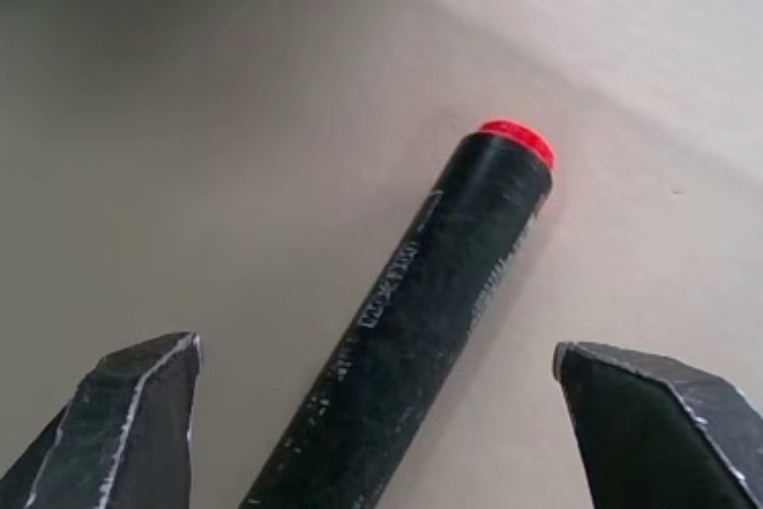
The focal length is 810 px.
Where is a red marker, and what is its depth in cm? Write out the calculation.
Position in the image: (381, 396)
Edges: (313, 386), (410, 440)
Size in pixels = √((410 - 313)² + (440 - 386)²) = 111 px
Real size ≈ 1.8 cm
Depth = focal length · real size / size in pixels = 810 · 1.8 / 111 = 13.1 cm
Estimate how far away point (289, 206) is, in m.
0.15
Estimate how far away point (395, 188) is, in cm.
15.0
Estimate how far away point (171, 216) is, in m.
0.15
